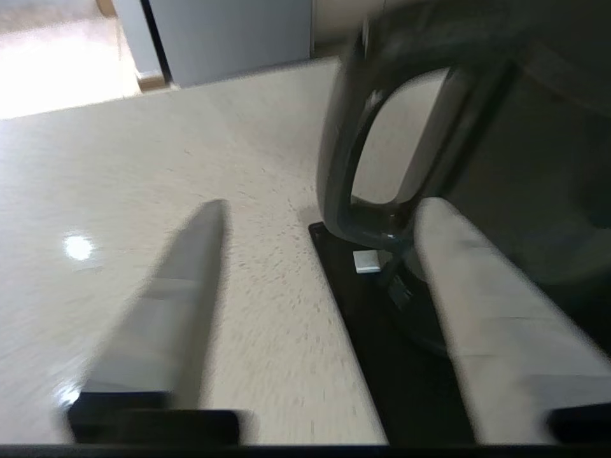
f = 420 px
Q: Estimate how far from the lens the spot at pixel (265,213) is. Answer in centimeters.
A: 39.3 centimeters
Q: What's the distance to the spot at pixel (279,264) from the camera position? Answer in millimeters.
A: 365 millimeters
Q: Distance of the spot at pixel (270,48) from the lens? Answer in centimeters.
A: 168.6 centimeters
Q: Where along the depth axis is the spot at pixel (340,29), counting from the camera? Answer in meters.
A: 1.740 meters
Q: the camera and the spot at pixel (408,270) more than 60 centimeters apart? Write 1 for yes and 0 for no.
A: 0
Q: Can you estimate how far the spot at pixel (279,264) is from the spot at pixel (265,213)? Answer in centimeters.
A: 5.7 centimeters
